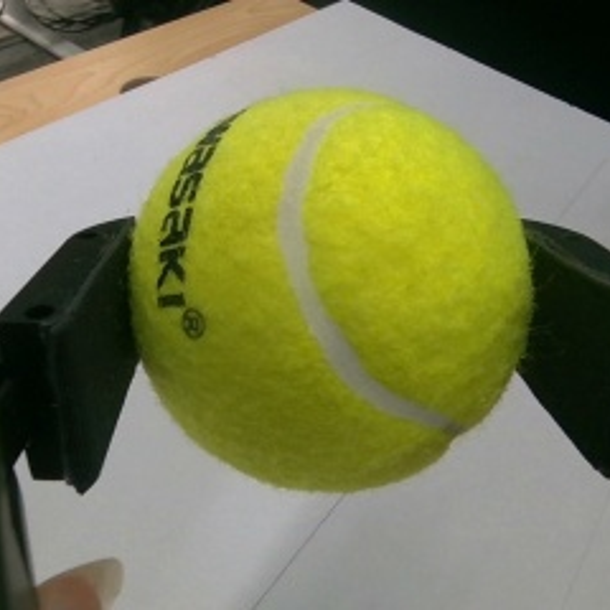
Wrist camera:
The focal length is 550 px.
In reality, the tennis ball is 6.3 centimeters wide.
